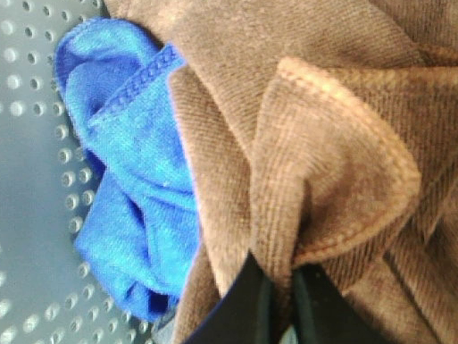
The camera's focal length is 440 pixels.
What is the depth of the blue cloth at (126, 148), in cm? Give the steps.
Real size ≈ 13.5 cm
Edge pixels: (114, 19), (143, 319)
Apparent size = √((143 − 114)² + (319 − 19)²) = 301 px
Depth = focal length × real size / apparent size = 440 × 13.5 / 301 = 19.7 cm
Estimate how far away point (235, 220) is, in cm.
11.1
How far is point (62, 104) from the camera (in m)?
0.19
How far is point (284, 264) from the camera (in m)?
0.10
